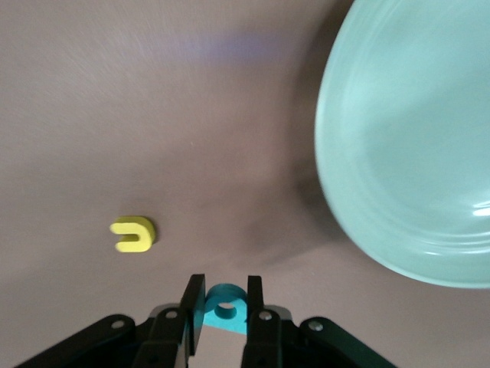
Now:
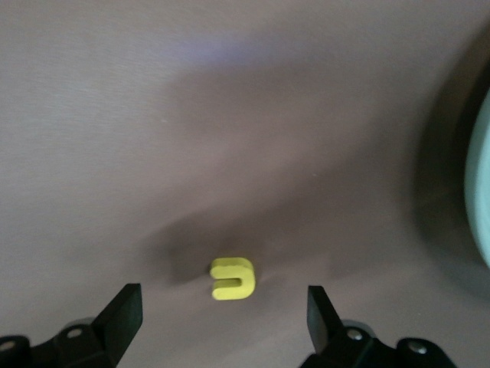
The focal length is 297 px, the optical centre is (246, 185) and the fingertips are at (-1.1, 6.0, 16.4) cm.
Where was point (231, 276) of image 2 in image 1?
[129, 232]
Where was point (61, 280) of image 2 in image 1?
out of view
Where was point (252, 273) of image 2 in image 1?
[147, 230]
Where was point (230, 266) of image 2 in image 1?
[127, 223]
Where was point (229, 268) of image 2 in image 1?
[126, 225]
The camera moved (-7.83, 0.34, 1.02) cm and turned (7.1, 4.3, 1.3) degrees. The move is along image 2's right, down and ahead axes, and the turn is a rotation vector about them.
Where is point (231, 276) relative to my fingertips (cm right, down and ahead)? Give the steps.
In image 1: (129, 232)
Lens distortion: small
Corrected for the turn = (129, 232) rotated by (-7.1, -4.3, -1.3) degrees = (100, 276)
Parallax in x = 100 − 231 = -131 px
Pixels from centre = 100 − 246 = -146 px
Depth = (focal length × move right − pixels from centre × move ahead) ÷ parallax = (297 × (-7.83) − (-146) × 1.02) ÷ (-131) = (-2325.51 − (-148.92)) ÷ (-131) = -2176.59 ÷ (-131) = 16.6 cm
Right of the camera = (x − centre x) × depth ÷ focal length = (231 − 246) × 16.6 ÷ 297 = -0.8 cm
Down from the camera = (y − centre y) × depth ÷ focal length = (276 − 185) × 16.6 ÷ 297 = 5.1 cm
Offset = (right, down, depth) − fingertips = (-0.8, 5.1, 16.6) − (-1.1, 6.0, 16.4) = (0.3, -0.9, 0.2) cm
Would the fingertips close on that exact spot? yes
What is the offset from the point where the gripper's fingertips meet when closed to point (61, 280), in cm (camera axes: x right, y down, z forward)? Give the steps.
In image 1: out of view, so can't triangulate
Depth ≈ 17.1 cm
Right of the camera ≈ -10.8 cm
Down from the camera ≈ 5.5 cm
Offset = (right, down, depth) − fingertips = (-10.8, 5.5, 17.1) − (-1.1, 6.0, 16.4) = (-9.7, -0.5, 0.7) cm
Would the fingertips close on that exact spot? no
